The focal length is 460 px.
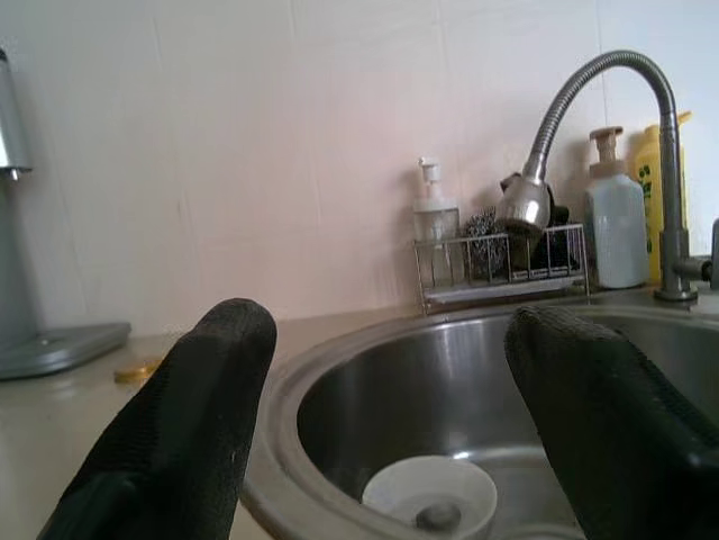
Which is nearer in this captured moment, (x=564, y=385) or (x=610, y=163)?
(x=564, y=385)

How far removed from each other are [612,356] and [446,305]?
1.601 ft

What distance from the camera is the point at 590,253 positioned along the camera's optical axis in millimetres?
552

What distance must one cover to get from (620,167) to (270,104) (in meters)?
0.447

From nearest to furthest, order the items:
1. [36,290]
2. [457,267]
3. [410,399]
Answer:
[410,399], [457,267], [36,290]

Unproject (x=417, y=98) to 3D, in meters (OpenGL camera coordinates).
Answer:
(0.075, 0.226, -0.589)

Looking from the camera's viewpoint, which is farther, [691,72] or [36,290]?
[36,290]

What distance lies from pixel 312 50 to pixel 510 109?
10.61 inches

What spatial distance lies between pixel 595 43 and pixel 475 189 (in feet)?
0.760

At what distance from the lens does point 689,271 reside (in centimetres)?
46.1

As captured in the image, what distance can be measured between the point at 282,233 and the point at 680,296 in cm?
47.8

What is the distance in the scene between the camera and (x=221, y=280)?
25.39 inches

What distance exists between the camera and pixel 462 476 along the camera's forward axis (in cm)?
43.2

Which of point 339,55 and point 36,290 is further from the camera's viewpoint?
point 36,290

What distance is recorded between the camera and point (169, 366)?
7.2 cm

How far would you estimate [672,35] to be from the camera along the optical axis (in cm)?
55.1

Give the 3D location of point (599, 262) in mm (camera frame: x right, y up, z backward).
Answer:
(287, 10, -538)

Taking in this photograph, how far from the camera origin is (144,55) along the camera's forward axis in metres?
0.614

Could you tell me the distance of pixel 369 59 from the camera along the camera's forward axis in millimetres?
589

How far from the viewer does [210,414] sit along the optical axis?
6.6cm

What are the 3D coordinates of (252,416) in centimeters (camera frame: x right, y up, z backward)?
(-2.1, -2.9, -8.9)

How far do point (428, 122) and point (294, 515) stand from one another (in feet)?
1.650

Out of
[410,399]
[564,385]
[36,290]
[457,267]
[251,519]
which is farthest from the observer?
[36,290]
